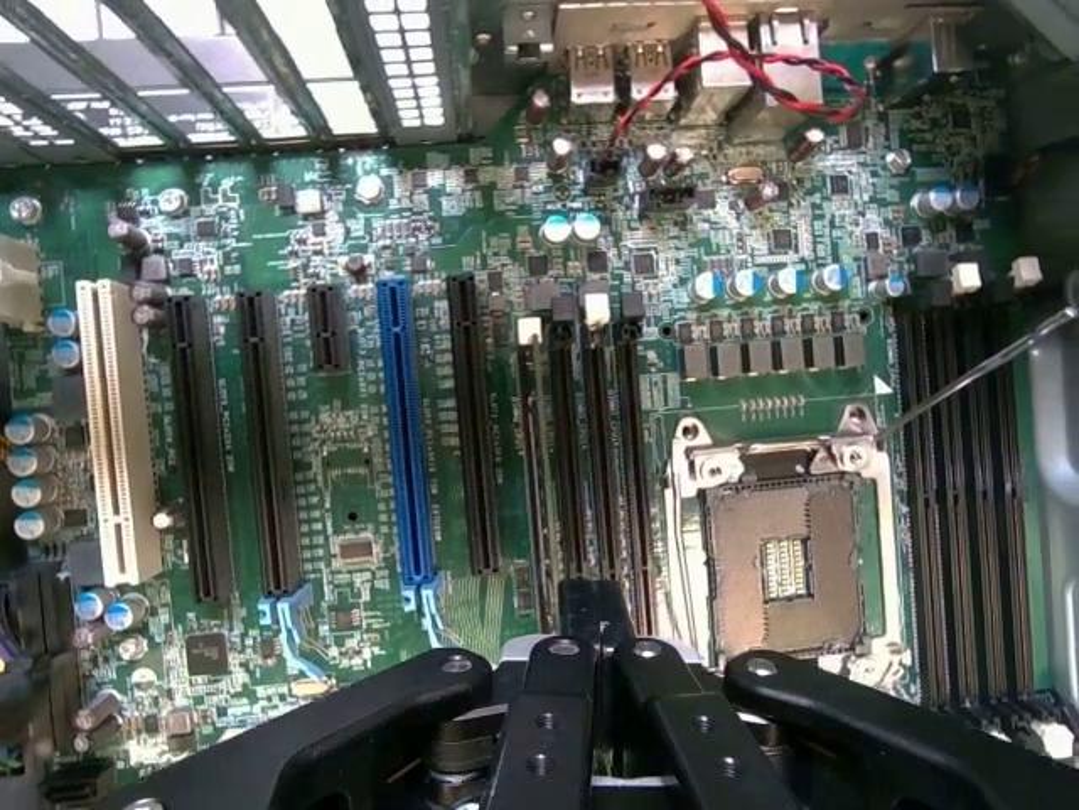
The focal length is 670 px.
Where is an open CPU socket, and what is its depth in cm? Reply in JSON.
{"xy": [786, 566], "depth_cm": 21.4}
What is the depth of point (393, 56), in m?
0.150
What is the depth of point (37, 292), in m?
0.192
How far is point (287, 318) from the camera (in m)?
0.201
